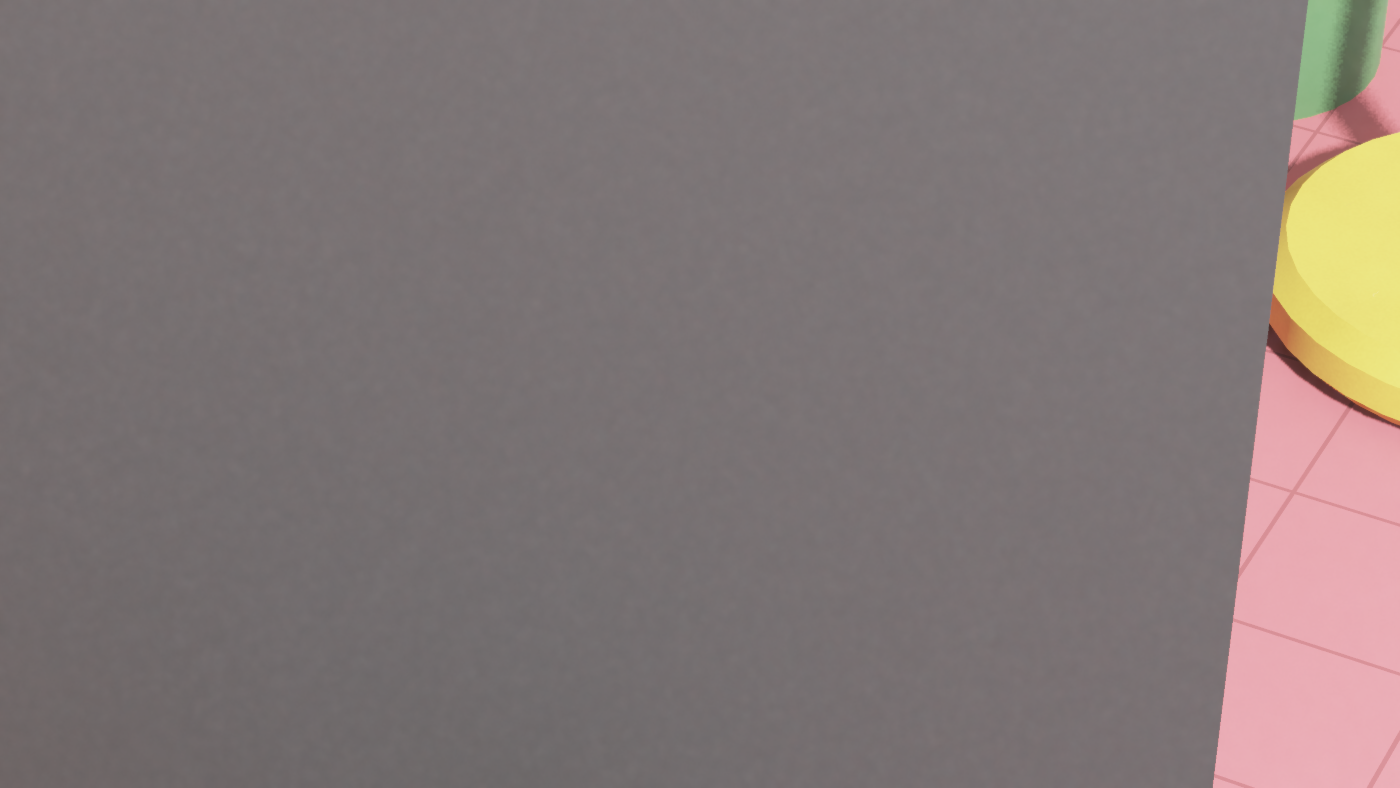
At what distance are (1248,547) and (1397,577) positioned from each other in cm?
3.0

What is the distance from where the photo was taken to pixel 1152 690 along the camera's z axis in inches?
21.56

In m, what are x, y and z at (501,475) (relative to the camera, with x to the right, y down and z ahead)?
(-0.028, 0.011, 0.531)

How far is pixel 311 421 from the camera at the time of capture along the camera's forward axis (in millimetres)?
528

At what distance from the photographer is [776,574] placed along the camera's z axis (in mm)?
539

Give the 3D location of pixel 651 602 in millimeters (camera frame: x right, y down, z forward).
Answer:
(-7, 30, 543)

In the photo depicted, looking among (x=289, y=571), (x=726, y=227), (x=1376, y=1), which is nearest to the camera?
(x=726, y=227)

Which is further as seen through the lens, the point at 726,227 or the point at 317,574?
the point at 317,574

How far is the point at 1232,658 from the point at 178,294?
0.292 metres

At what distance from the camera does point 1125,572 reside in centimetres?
53.5

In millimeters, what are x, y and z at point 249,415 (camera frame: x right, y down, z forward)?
(-63, 3, 528)

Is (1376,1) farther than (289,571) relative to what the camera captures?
Yes

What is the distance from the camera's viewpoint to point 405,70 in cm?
49.3

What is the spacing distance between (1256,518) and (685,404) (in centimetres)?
28.0

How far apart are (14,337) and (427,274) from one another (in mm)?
59

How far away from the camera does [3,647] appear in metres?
0.556

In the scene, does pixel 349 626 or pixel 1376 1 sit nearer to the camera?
pixel 349 626

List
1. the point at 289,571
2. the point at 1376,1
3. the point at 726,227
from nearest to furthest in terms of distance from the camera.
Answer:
the point at 726,227, the point at 289,571, the point at 1376,1

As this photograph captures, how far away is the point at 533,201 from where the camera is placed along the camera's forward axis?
1.654 ft

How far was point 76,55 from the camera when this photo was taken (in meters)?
0.495

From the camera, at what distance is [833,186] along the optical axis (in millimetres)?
500
